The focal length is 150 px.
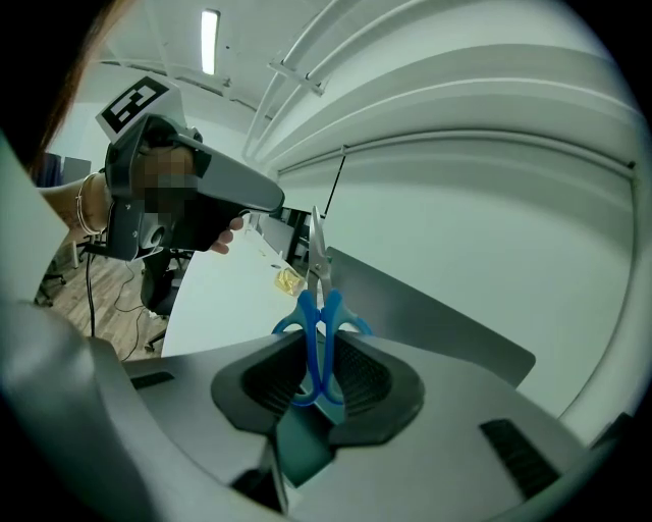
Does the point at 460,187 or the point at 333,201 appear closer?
the point at 460,187

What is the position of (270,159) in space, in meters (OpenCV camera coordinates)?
(-0.994, -1.801, 2.445)

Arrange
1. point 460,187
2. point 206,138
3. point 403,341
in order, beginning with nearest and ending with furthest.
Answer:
1. point 403,341
2. point 460,187
3. point 206,138

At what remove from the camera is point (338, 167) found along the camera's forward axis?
1.220m

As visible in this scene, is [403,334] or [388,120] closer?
[403,334]

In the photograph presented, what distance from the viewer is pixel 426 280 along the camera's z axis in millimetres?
610

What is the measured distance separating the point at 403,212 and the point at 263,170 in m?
3.003

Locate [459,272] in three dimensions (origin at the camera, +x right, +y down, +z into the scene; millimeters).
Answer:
(545, 60, 501)

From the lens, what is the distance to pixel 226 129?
2.226 m

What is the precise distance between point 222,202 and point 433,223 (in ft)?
2.540

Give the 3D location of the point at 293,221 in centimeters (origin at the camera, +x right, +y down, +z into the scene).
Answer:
(-41.8, -48.9, 201.9)

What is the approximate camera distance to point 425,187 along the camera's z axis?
0.646 meters

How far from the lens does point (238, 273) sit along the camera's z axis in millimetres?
692

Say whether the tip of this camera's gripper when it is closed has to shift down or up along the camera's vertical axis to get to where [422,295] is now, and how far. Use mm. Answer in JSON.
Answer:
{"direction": "down", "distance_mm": 53}

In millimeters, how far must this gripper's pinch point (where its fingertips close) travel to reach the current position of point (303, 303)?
22

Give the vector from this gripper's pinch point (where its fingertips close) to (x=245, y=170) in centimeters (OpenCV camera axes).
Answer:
(-5.6, -12.2, -0.3)

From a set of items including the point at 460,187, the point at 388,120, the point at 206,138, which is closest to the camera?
the point at 460,187

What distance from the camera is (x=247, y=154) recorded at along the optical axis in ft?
8.377

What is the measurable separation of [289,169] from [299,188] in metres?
0.630

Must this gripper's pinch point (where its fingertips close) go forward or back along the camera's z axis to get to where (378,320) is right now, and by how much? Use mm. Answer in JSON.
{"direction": "forward", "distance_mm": 379}

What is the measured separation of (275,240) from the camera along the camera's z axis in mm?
1302

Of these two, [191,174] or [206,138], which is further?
[206,138]

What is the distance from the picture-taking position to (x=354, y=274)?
59.7 centimetres

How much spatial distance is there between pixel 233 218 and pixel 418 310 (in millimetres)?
475

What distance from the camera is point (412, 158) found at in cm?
70.6

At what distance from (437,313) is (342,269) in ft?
1.288

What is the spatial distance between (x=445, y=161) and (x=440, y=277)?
56.4cm
